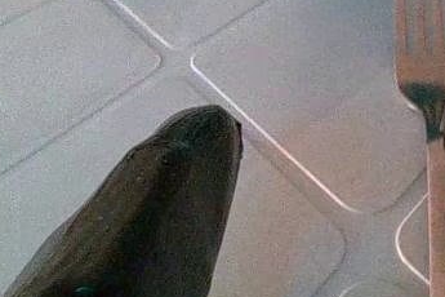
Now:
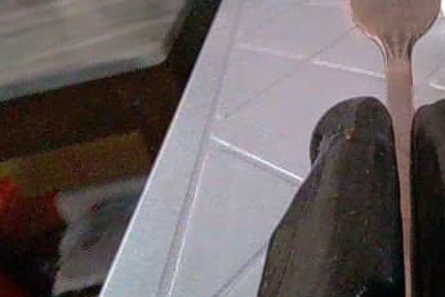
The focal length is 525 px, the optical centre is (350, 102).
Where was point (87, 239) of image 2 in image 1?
hidden
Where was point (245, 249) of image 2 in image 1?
out of view
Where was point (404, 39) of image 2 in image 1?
moved
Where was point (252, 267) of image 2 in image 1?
out of view
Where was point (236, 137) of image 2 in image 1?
out of view
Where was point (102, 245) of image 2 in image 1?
hidden
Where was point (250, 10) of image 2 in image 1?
out of view
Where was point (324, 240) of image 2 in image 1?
on the gripper
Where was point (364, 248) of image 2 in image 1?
on the gripper
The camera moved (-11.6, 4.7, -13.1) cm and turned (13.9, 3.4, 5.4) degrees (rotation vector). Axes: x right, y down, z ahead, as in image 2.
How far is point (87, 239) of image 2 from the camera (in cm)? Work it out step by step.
In image 1: hidden, so can't triangulate
Depth ≈ 99.4 cm
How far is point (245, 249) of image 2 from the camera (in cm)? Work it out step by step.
In image 1: out of view, so can't triangulate
Depth ≈ 21.6 cm
